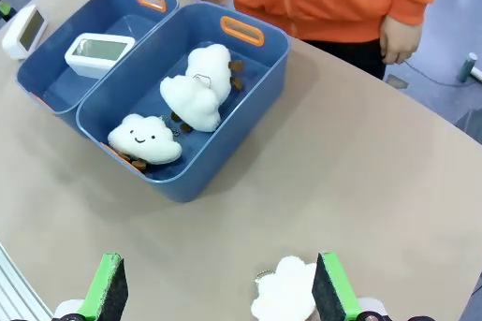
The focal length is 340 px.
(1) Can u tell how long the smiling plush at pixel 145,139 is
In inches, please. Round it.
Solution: 4 in
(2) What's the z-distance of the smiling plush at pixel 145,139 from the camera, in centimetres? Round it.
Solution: 45 cm
